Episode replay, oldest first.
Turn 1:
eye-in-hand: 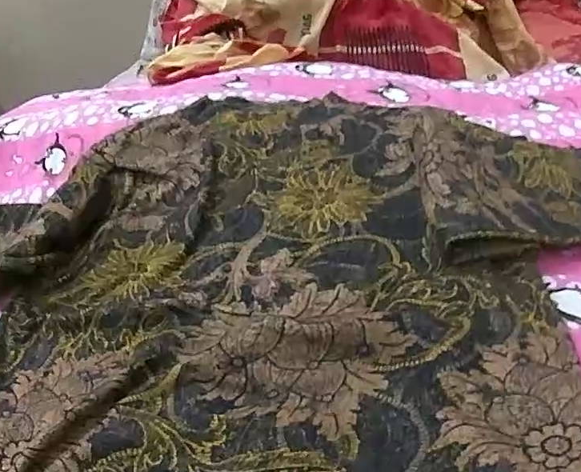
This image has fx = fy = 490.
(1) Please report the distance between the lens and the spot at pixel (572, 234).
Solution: Approximately 33.9 centimetres.
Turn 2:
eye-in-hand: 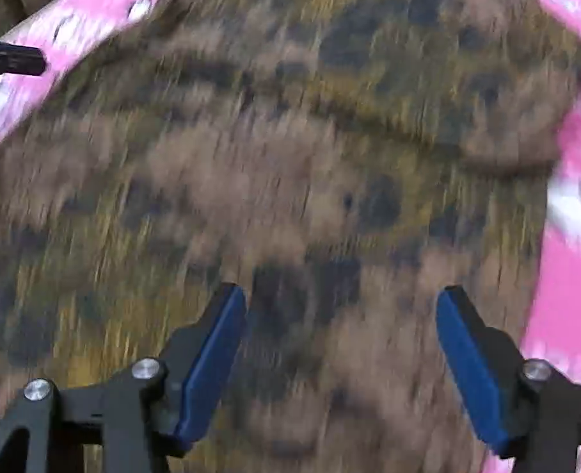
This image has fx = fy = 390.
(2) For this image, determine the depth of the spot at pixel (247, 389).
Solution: Maybe 17.6 centimetres.
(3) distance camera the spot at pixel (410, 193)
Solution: Approximately 22.3 centimetres.
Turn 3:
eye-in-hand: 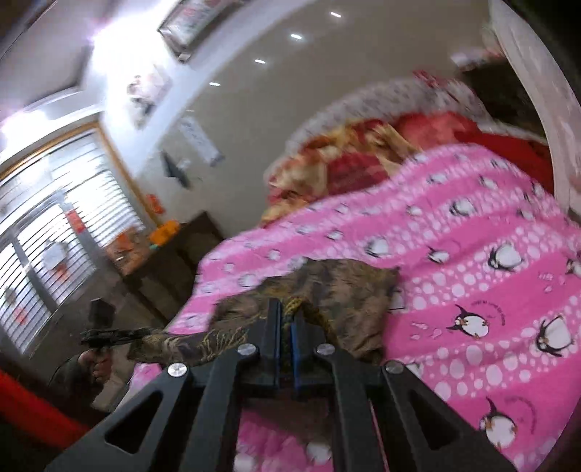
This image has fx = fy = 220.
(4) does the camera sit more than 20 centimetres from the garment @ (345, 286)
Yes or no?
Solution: yes
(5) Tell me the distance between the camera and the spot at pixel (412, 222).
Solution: It's about 36.8 centimetres away.
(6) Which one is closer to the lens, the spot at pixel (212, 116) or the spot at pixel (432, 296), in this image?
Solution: That's the spot at pixel (432, 296).
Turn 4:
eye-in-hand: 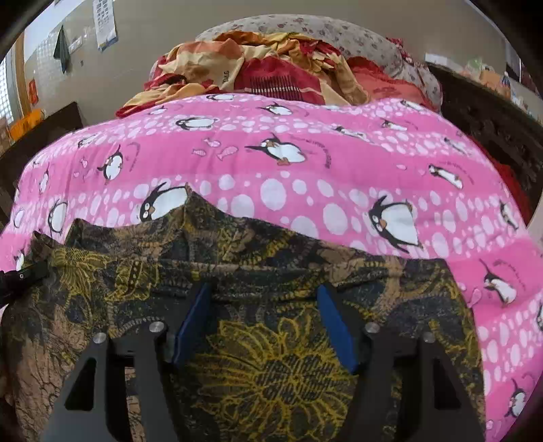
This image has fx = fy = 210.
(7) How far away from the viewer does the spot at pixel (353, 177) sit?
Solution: It's roughly 15.9 centimetres from the lens.
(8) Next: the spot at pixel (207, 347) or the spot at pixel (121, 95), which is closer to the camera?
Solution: The spot at pixel (207, 347), it seems.
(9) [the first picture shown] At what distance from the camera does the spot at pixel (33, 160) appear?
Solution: 53.2 centimetres from the camera.
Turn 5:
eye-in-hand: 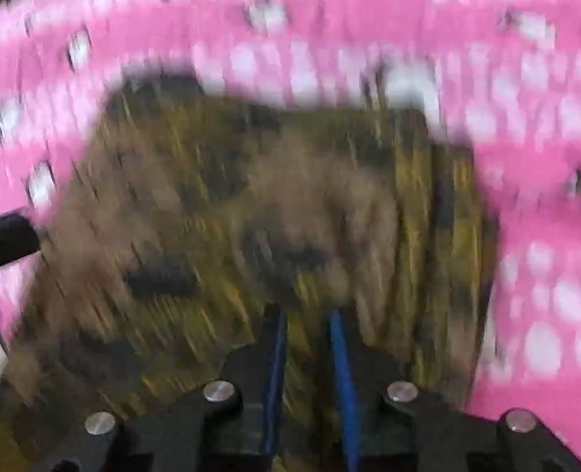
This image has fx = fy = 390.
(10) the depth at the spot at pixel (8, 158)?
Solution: The camera is 29.4 centimetres from the spot at pixel (8, 158).
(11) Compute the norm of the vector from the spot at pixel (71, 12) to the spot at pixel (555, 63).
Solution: About 44.7 centimetres.
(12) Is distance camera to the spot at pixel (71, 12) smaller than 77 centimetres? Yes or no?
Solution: yes
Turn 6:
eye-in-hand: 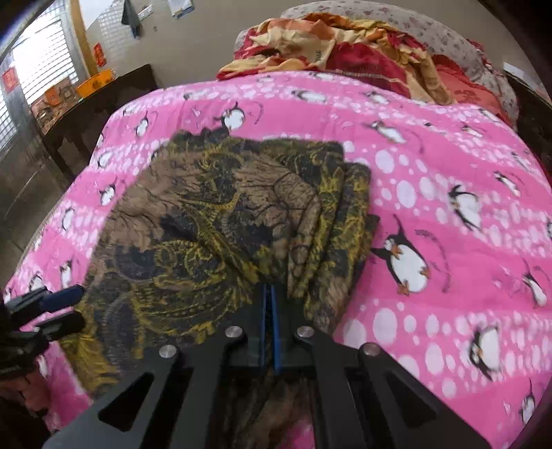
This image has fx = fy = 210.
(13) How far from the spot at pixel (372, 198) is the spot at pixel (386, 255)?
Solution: Approximately 5.1 centimetres.
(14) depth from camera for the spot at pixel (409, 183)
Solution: Roughly 15.6 centimetres.
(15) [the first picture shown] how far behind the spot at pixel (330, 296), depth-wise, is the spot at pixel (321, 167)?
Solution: 10.3 centimetres more distance.
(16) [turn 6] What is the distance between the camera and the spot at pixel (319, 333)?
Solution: About 7.5 centimetres.
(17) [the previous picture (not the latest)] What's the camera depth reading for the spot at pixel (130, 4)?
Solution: Its depth is about 29.2 centimetres.
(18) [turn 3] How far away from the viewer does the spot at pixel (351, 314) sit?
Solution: Roughly 29.6 centimetres from the viewpoint.
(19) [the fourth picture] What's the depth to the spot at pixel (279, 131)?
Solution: That's 20.5 centimetres.
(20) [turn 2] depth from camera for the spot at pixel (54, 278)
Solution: Close to 21.4 centimetres.
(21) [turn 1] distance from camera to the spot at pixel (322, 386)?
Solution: Estimated at 26.9 centimetres.
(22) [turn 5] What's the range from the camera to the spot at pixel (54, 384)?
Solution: I'd estimate 15.1 centimetres.
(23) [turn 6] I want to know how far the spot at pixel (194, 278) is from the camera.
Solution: Approximately 12.8 centimetres.
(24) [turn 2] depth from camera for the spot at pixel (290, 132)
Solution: Its depth is about 26.1 centimetres.
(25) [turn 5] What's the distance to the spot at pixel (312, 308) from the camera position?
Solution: 14.7 centimetres.
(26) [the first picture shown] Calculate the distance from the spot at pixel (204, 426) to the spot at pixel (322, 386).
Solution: They're about 7.1 centimetres apart.
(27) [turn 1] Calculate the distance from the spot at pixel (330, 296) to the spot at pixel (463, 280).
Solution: Approximately 9.3 centimetres.
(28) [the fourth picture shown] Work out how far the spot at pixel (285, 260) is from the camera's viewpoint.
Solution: I'd estimate 11.6 centimetres.
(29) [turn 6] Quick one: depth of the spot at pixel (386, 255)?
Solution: 14.2 centimetres or so.
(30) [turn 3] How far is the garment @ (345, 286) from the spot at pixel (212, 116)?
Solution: I get 176.4 centimetres.
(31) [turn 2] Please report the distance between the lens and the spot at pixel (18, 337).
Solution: It's roughly 18.8 centimetres from the lens.
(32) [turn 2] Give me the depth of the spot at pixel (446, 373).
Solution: About 16.4 centimetres from the camera.
